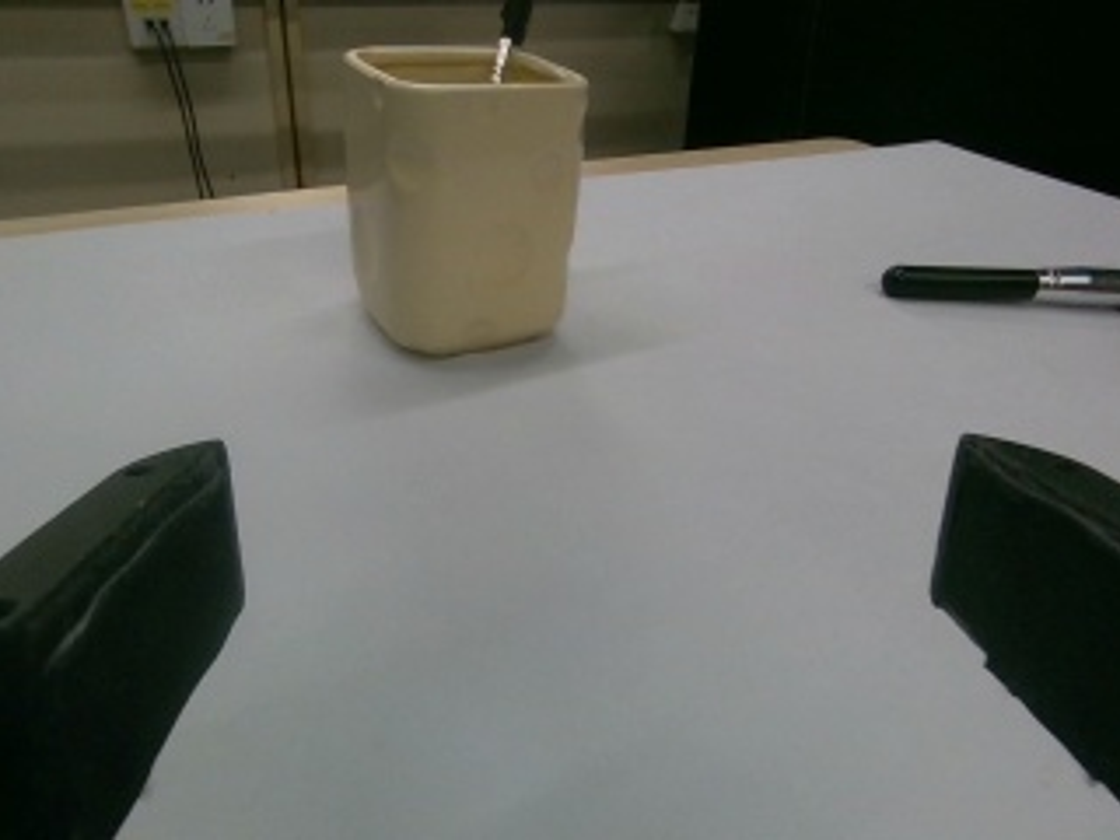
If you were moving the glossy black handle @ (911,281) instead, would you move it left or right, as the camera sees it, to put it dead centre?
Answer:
left
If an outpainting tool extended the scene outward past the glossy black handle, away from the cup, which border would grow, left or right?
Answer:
right
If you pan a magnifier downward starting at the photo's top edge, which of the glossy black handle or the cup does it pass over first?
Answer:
the cup
